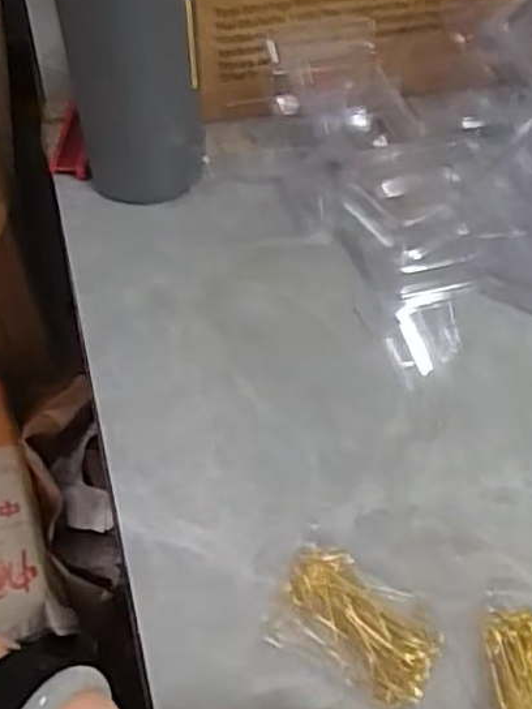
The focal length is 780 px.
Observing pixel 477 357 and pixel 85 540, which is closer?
pixel 477 357

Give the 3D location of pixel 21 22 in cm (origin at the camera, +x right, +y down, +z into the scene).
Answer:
(-36.2, -49.4, 114.3)

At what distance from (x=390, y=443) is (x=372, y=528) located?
5.4 cm

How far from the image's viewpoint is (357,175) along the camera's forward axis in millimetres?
551

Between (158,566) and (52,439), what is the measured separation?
1.367 feet

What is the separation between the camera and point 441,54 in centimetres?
59.7

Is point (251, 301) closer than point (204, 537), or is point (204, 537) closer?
point (204, 537)

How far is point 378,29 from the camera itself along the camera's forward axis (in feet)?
1.91

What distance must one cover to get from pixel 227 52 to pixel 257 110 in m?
0.05

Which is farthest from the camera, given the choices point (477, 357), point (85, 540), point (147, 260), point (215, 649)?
point (85, 540)

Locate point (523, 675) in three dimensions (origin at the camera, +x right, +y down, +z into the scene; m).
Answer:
(0.109, 0.135, 0.337)

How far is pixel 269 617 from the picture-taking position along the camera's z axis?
1.188 feet

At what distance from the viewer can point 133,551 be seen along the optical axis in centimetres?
38.6

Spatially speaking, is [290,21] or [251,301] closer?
[251,301]

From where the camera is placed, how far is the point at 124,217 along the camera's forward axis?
21.28 inches

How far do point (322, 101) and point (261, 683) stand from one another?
0.39 m

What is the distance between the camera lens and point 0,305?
29.05 inches

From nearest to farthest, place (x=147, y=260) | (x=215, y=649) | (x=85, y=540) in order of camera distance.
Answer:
1. (x=215, y=649)
2. (x=147, y=260)
3. (x=85, y=540)

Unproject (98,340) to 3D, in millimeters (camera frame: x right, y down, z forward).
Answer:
(-100, -9, 469)

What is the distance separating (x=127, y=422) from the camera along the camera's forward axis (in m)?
0.43

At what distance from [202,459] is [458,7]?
15.50 inches

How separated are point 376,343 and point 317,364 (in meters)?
0.04

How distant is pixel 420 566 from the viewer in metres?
0.38
